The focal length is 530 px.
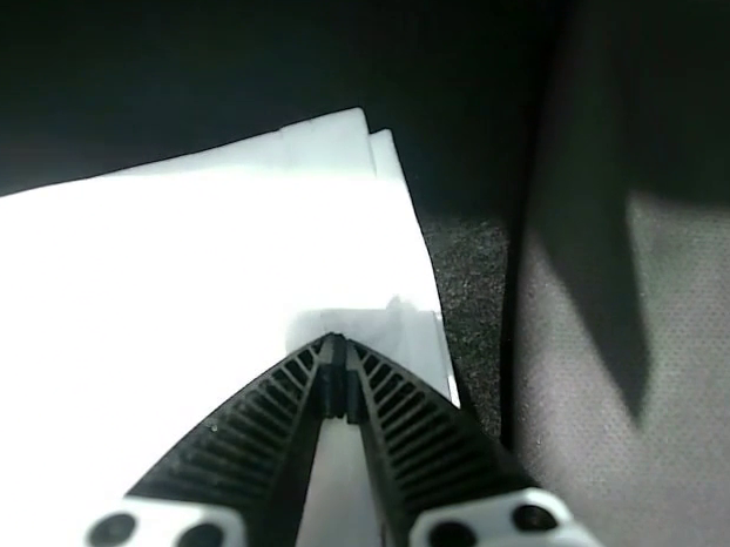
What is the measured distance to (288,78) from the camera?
12.9cm

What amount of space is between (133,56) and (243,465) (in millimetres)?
99

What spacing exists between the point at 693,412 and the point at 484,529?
0.236 feet

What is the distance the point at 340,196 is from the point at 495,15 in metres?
0.06

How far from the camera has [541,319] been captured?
0.399 feet

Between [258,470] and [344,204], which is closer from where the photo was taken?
[258,470]

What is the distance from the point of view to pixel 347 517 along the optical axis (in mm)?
134

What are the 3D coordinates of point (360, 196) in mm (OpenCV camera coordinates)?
(-1, -19, 130)

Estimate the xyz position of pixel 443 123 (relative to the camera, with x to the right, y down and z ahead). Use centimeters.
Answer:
(1.9, -3.7, 13.0)

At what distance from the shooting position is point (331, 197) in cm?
13.0

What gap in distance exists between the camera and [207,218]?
0.13 m

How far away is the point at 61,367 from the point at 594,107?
14.4 cm

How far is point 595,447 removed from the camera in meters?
0.12

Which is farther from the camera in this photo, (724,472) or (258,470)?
(724,472)

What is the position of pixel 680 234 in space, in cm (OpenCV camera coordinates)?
(7.0, -0.9, 11.7)

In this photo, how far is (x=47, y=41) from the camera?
12.8 centimetres

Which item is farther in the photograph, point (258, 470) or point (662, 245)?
point (662, 245)

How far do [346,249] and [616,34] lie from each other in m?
0.08

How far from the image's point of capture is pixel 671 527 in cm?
11.9

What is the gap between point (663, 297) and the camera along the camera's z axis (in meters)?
0.12
